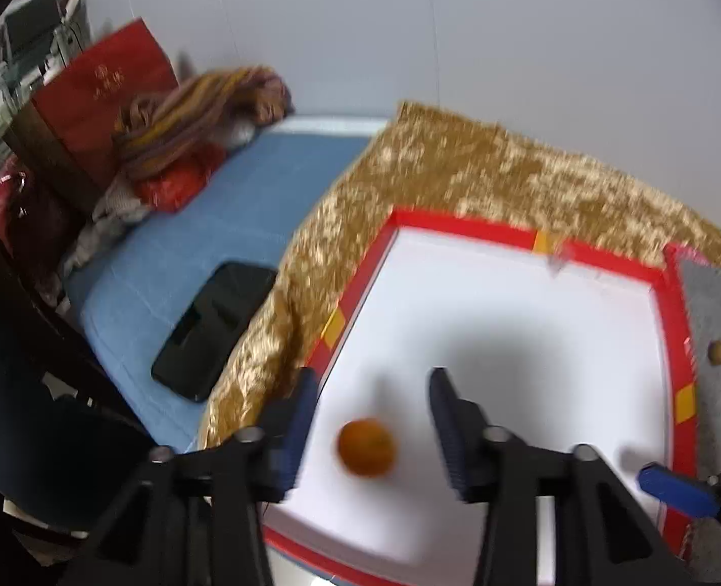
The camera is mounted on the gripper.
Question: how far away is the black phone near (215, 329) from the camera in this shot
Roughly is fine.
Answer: The black phone near (215, 329) sits about 10in away.

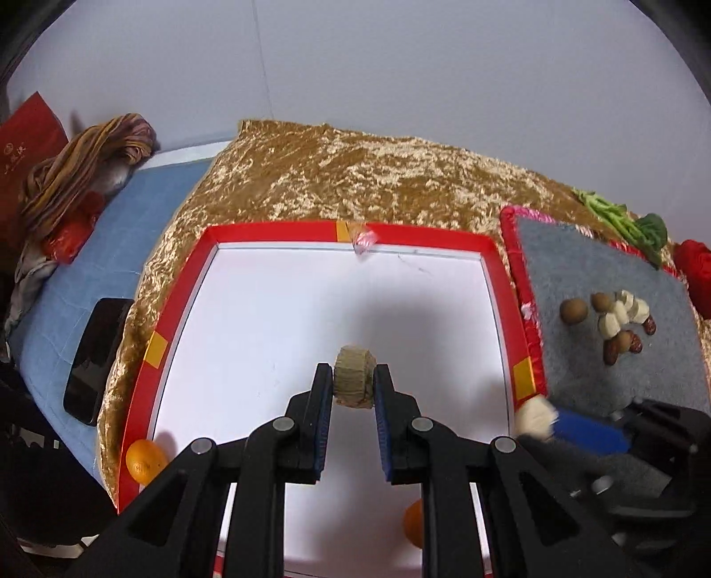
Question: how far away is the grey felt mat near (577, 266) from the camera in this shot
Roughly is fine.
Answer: The grey felt mat near (577, 266) sits about 8in away.

